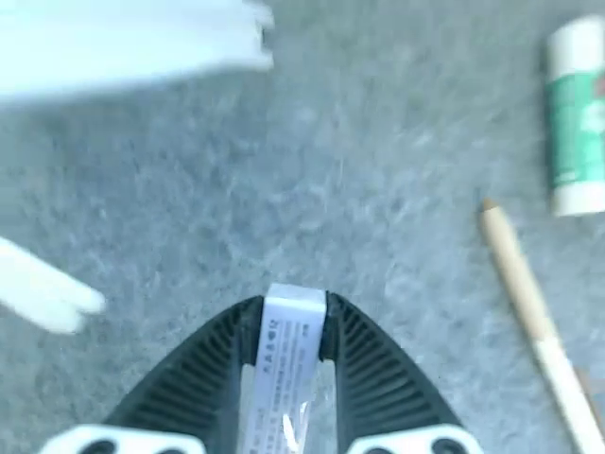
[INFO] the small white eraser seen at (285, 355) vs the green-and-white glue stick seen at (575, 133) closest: small white eraser
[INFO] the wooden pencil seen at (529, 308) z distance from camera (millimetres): 196
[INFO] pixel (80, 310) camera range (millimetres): 211
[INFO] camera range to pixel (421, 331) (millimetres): 203
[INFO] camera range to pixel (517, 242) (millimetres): 204
